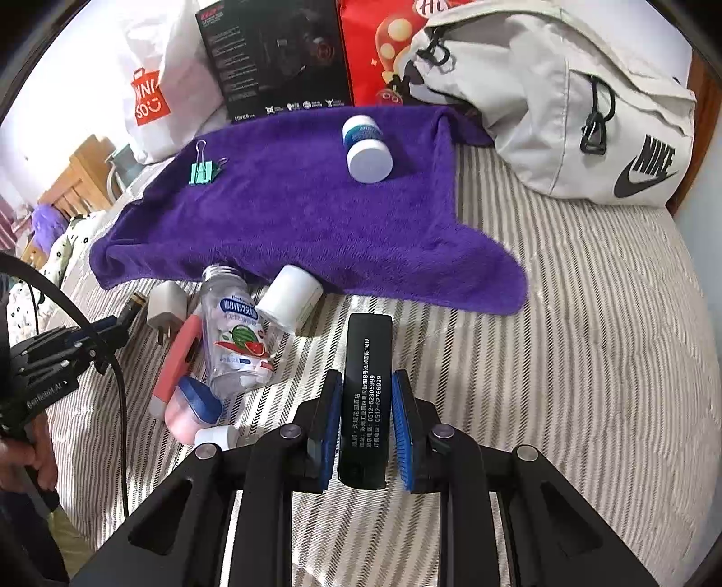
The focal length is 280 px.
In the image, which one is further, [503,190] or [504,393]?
[503,190]

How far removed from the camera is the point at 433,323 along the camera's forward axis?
0.16 metres

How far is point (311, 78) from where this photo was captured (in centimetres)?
27.1

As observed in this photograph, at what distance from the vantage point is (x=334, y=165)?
236 millimetres

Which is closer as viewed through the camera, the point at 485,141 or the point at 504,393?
the point at 504,393

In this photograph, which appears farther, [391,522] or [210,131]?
[210,131]

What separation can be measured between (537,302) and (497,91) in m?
0.17

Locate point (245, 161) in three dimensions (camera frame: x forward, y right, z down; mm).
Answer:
(269, -142, -170)

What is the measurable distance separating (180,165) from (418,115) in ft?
0.97

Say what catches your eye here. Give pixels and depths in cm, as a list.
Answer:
- black bar (367, 398): 10.5 cm

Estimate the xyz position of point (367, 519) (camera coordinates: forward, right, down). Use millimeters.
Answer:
(107, 0, 104)

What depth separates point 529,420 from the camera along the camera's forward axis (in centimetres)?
12.1

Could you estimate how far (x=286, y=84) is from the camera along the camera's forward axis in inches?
11.11

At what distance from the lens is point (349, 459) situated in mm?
97

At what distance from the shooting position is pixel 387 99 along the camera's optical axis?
0.27 meters

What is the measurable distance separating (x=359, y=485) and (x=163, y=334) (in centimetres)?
17.0

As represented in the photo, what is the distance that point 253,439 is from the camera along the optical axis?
133mm

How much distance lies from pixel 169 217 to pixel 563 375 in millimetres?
382
